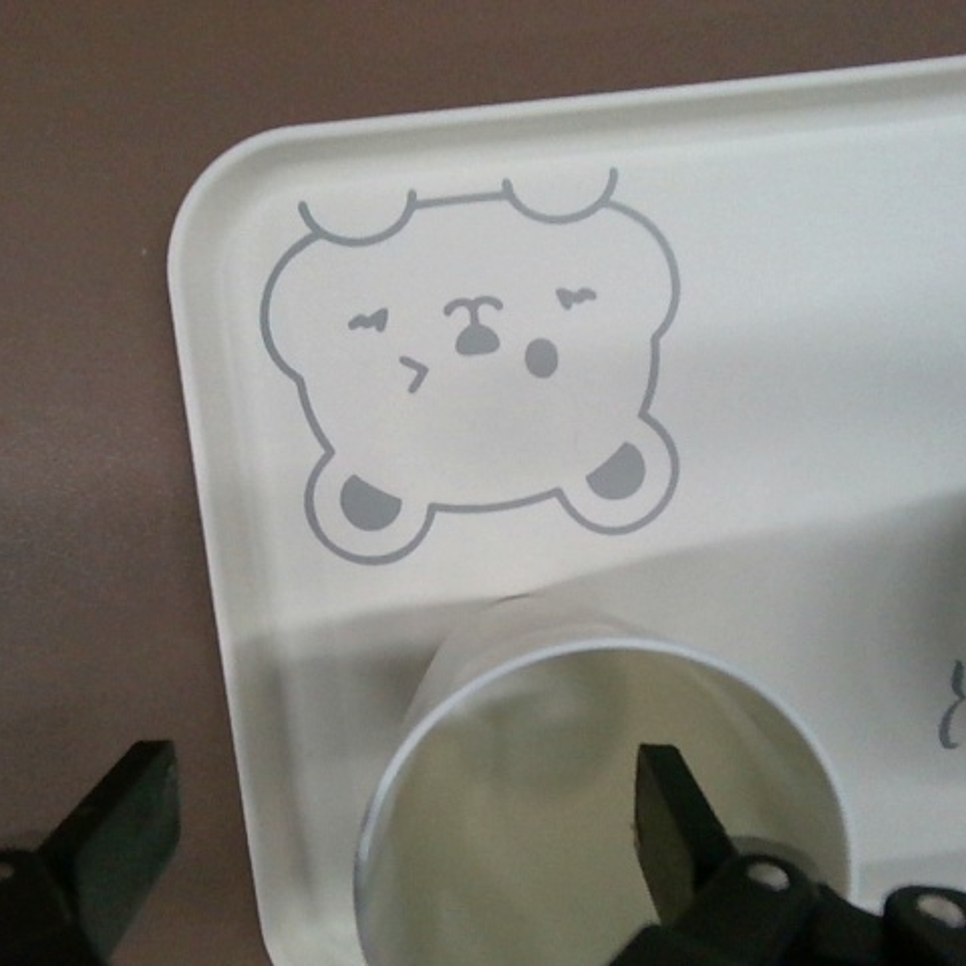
Query: gripper cam: up or down to line up with the tray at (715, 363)?
Result: up
Query: up/down in my cam frame to face the cup at (496, 856)
Result: down
Query: Along the approach direction, how far must the gripper still advance to reach the cup at (496, 856) (centimetres)? No need to be exact.
Result: 2 cm
Query: Going 2 cm along the direction the fingers point: short of the tray still?
Result: yes
Query: Is the gripper currently to the right of the cup at (496, 856), so that it must move left?
Result: no
Query: Align with the tray: left or right?
Result: right
